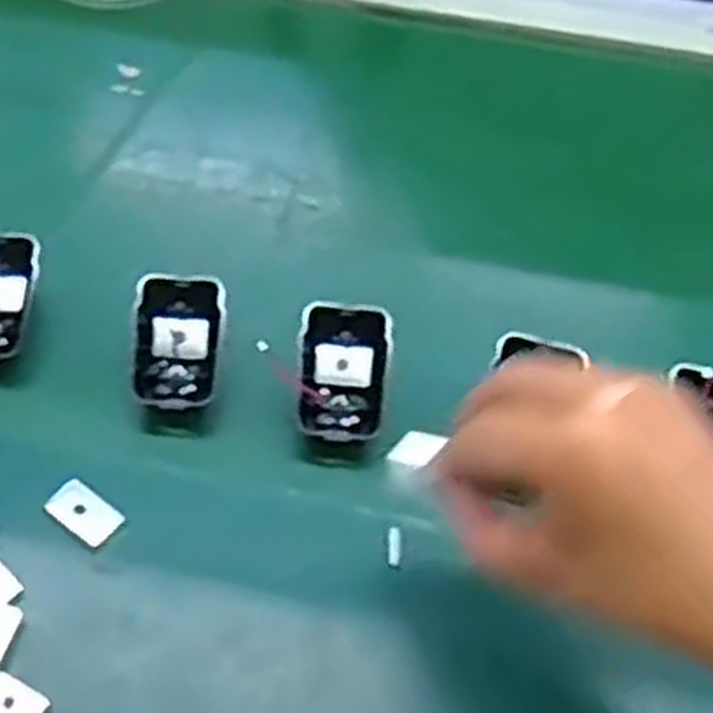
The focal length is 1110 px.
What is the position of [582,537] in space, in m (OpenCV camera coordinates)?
(0.075, 0.061, 0.377)

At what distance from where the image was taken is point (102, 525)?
1.663ft

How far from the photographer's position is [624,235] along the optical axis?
747 mm

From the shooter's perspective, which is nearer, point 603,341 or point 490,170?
point 603,341

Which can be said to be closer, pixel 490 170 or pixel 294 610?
pixel 294 610

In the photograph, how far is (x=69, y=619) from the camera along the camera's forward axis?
48.1 cm

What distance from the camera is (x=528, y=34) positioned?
0.788 meters

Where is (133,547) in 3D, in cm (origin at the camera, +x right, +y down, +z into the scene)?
(-10.3, 8.8, 50.4)

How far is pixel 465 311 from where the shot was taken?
0.662 metres

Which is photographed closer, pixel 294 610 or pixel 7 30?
pixel 294 610

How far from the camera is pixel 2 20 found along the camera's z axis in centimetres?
83.8

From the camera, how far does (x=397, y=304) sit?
67.2 centimetres

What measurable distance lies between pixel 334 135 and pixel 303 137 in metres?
0.022

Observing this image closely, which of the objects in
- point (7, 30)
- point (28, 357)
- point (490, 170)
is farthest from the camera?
point (7, 30)

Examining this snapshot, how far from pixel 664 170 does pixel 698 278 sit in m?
0.073

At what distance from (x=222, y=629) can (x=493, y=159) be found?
0.406 metres

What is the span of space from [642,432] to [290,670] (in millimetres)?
198

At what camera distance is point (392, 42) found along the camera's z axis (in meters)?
0.763

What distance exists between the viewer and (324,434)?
55.2 centimetres

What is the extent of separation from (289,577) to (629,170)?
0.382 meters

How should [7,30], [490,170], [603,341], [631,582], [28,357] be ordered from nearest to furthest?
[631,582], [28,357], [603,341], [490,170], [7,30]

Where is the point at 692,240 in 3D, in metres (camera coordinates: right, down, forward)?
(0.215, -0.075, 0.730)

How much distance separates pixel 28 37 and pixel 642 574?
2.169ft
